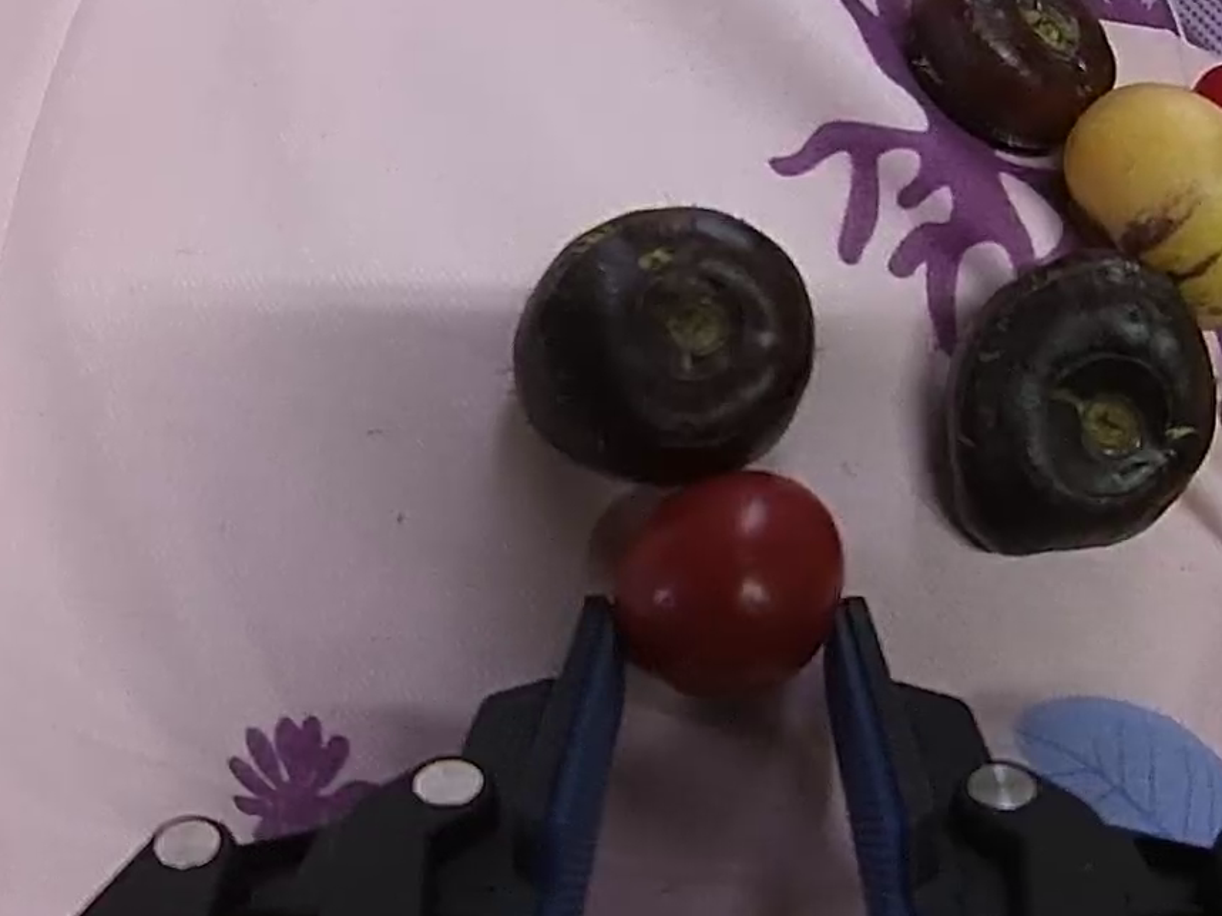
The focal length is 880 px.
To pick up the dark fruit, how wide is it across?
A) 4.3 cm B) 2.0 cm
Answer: A
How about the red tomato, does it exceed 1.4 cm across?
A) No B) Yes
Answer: B
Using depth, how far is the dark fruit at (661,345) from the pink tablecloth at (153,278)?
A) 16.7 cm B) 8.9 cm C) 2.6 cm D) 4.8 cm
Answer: B
